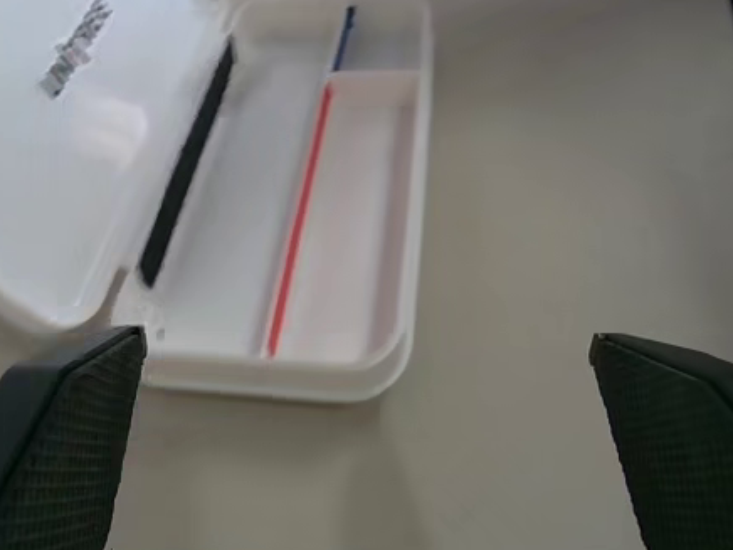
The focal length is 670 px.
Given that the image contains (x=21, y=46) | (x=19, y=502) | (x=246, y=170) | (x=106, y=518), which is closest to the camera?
(x=19, y=502)

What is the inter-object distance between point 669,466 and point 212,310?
17.1cm

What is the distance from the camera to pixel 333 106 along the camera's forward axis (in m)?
0.288

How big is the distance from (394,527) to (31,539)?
0.138 m

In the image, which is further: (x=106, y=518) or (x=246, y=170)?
(x=246, y=170)

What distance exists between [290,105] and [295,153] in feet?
0.102

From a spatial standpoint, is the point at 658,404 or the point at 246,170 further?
the point at 246,170

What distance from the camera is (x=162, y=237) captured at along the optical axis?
0.755 feet

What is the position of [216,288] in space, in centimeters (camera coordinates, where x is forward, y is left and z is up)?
(23.3, 5.3, -0.5)

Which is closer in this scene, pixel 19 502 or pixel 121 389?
pixel 19 502

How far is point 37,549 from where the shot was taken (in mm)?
62

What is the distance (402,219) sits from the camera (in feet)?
0.818

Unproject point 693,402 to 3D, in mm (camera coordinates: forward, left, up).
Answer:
(78, -37, -15)

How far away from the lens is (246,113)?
29.0cm

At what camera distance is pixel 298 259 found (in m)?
0.242

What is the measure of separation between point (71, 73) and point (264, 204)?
0.082m

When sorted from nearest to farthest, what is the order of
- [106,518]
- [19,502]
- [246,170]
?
[19,502]
[106,518]
[246,170]

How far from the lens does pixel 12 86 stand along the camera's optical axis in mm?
191

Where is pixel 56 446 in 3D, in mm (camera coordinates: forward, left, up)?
(66, 32, -18)

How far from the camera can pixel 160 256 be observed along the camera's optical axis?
22.9cm

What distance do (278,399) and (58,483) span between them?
0.143 m

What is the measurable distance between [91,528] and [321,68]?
0.862ft

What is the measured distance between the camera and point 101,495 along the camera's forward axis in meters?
0.080
